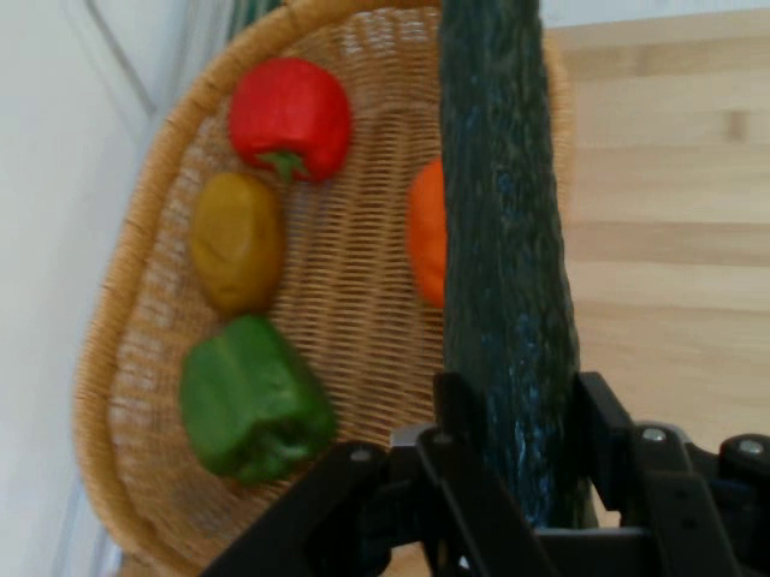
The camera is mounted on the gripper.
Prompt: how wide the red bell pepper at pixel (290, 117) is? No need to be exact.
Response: around 75 mm

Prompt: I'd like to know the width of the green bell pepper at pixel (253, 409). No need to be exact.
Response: around 72 mm

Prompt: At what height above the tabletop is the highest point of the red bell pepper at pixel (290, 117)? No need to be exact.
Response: around 78 mm

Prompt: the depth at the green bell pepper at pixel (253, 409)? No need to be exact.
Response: around 362 mm

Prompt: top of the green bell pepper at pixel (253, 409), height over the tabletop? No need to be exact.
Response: around 77 mm

